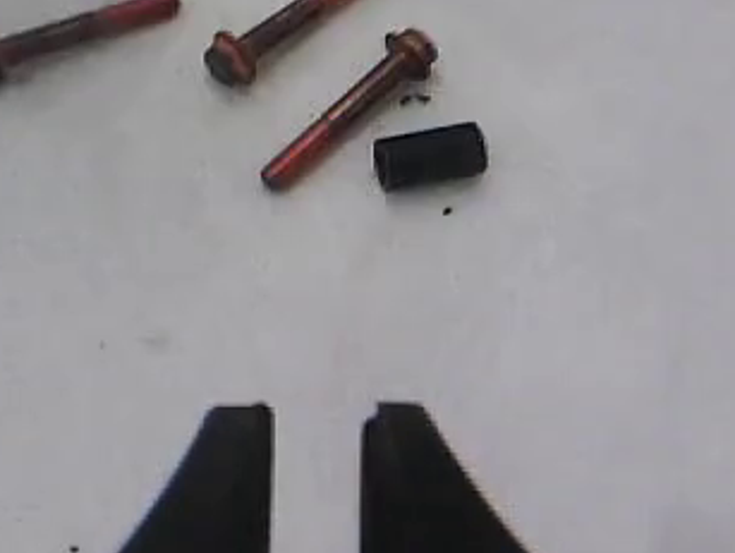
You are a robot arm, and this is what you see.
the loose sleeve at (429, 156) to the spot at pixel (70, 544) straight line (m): 0.160
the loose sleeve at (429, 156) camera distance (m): 0.379
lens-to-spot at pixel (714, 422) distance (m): 0.374
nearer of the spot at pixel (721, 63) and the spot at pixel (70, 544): spot at pixel (70, 544)
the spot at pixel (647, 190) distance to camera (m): 0.395
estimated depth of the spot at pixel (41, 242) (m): 0.369
